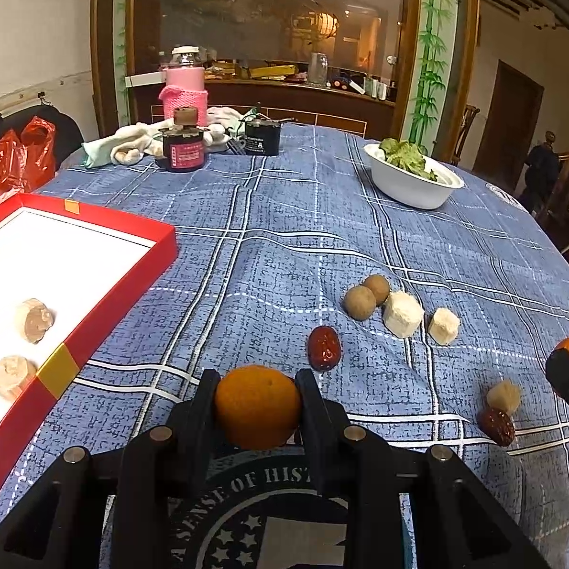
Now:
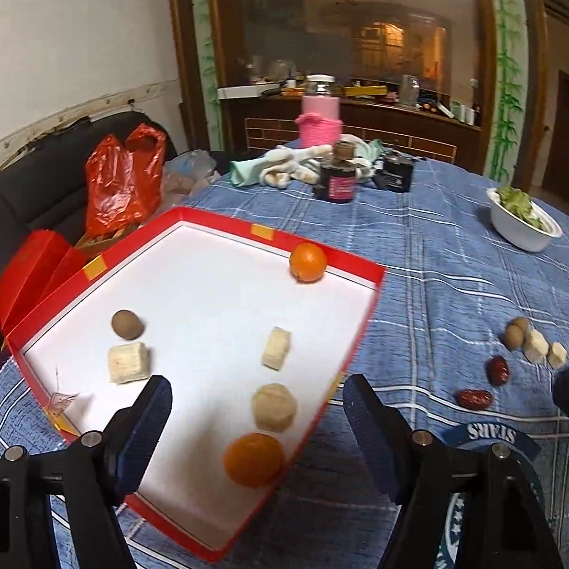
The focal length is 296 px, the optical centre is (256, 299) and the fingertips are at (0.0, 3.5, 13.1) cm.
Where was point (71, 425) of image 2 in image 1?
out of view
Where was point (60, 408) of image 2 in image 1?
out of view
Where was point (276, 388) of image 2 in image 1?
[15, 359]
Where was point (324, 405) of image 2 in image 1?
[46, 379]
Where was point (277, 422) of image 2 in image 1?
[7, 393]
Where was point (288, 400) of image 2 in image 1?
[20, 372]
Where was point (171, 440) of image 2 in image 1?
out of view
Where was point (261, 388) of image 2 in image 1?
[3, 358]
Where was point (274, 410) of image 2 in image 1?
[6, 380]
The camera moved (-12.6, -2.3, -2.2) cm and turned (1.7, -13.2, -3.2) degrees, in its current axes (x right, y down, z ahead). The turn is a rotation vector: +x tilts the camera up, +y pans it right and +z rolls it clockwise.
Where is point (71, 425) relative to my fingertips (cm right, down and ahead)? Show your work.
Match in image 1: out of view, so can't triangulate
Estimated depth ≈ 17.1 cm
Right of the camera ≈ -13.5 cm
Down from the camera ≈ 9.2 cm
Offset = (right, down, depth) - fingertips = (-13.5, 9.2, 17.1) - (0.0, 3.5, 13.1) = (-13.5, 5.7, 4.0) cm
Between the fingers? no
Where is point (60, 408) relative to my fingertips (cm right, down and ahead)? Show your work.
Match in image 1: out of view, so can't triangulate
Estimated depth ≈ 15.6 cm
Right of the camera ≈ -13.1 cm
Down from the camera ≈ 7.3 cm
Offset = (right, down, depth) - fingertips = (-13.1, 7.3, 15.6) - (0.0, 3.5, 13.1) = (-13.1, 3.8, 2.5) cm
Between the fingers? no
